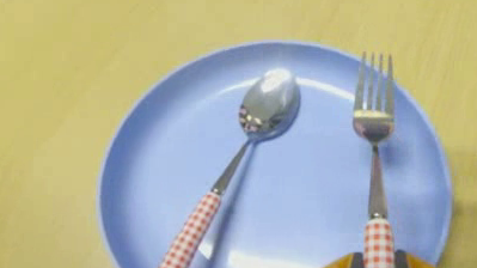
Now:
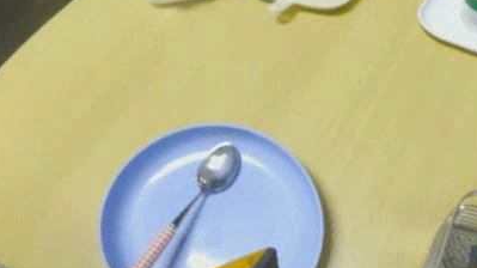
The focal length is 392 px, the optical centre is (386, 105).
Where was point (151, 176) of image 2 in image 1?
[170, 122]
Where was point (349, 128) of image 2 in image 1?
[430, 49]
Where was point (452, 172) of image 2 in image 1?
out of view
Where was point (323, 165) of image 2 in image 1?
[408, 92]
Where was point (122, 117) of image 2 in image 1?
[120, 56]
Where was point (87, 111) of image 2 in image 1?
[72, 55]
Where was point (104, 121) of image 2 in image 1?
[95, 63]
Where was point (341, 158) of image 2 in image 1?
[428, 82]
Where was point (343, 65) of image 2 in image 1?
out of view
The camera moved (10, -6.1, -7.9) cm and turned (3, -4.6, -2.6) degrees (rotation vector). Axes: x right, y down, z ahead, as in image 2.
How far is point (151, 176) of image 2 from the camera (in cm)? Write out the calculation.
Same point in image 1: (170, 122)
Lens distortion: too large to triangulate
Depth by eye ≈ 32.9 cm
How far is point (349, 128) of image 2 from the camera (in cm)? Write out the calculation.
Same point in image 1: (430, 49)
Lens distortion: too large to triangulate
Depth by eye ≈ 39.5 cm
